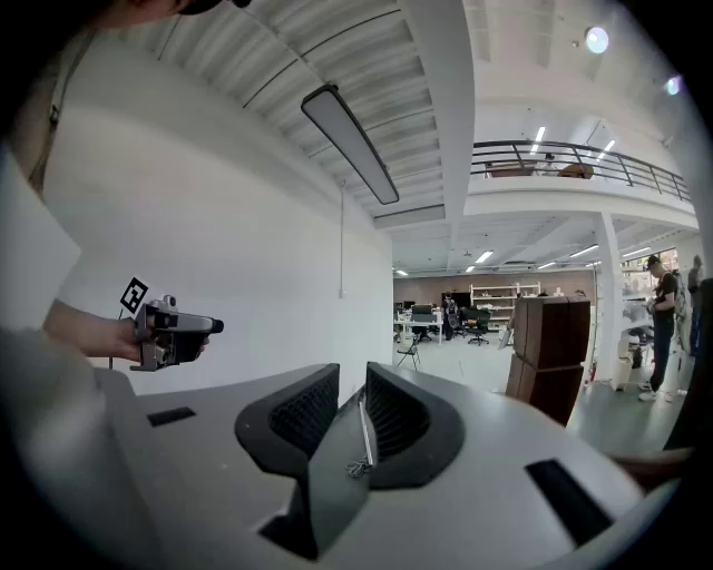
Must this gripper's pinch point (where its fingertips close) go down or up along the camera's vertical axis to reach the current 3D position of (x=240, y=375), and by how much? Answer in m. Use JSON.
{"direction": "down", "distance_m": 0.482}

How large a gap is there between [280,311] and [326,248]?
0.76 m

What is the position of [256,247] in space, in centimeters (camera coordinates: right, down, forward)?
(-61.4, -22.0, 94.6)

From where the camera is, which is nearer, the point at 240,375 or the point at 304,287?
the point at 240,375

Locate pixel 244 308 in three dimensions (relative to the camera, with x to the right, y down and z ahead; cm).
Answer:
(-64.1, 15.0, 86.1)

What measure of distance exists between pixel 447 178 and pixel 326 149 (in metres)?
1.25

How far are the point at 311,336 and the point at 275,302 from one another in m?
0.46

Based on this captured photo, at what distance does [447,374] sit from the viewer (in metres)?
2.94

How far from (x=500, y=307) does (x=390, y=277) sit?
5313 mm

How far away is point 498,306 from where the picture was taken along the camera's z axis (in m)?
5.38

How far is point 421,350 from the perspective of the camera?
4632 mm

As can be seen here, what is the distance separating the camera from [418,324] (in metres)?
5.05

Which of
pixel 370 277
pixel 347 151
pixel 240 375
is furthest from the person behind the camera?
pixel 370 277

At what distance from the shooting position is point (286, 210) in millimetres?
1154

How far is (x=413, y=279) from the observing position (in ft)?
20.94

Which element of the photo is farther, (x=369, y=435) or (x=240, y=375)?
(x=369, y=435)

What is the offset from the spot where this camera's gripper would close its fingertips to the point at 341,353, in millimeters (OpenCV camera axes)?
(-144, 705, 1609)

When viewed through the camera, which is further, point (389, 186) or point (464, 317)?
point (464, 317)

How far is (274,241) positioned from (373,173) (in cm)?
89.6

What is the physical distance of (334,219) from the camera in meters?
1.71

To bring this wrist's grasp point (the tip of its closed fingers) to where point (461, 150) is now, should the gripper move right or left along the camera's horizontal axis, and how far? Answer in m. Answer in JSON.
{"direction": "right", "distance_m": 0.813}

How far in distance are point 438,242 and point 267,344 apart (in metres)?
4.14

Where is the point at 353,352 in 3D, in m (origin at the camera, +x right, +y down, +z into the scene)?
(-0.022, 0.844, 1.947)

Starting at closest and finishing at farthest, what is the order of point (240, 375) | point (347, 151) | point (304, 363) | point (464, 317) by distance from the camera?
point (240, 375)
point (347, 151)
point (304, 363)
point (464, 317)

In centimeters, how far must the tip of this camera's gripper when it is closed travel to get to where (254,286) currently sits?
102.1

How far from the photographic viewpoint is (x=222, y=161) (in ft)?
2.27

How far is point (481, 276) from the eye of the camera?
5621 mm
